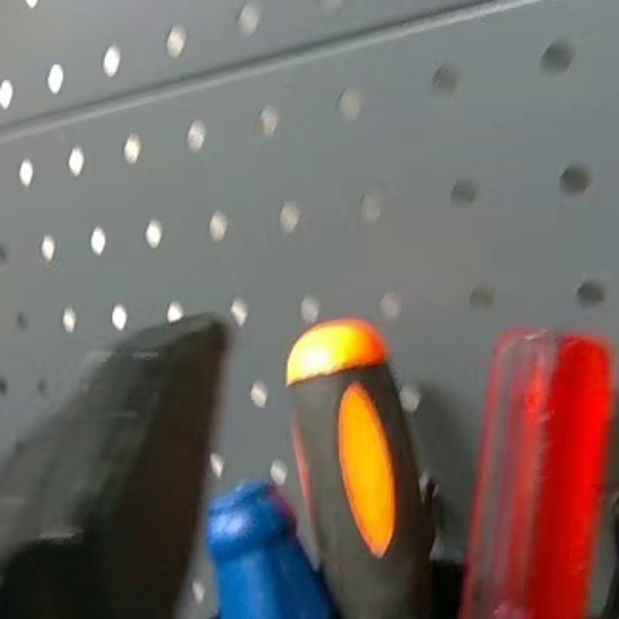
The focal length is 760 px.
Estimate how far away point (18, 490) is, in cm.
6.6
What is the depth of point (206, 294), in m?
0.213
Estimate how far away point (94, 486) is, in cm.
6.6
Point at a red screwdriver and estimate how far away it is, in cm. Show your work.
Position in the image: (538, 480)
Opposite edges: (472, 511), (599, 526)
Span in the image = sqrt((599 - 472)^2 + (526 - 511)^2) = 128 px
True span ≈ 2.3 cm
Distance from the camera = focal length * true span / span in the image = 760 * 2.3 / 128 = 13.7 cm
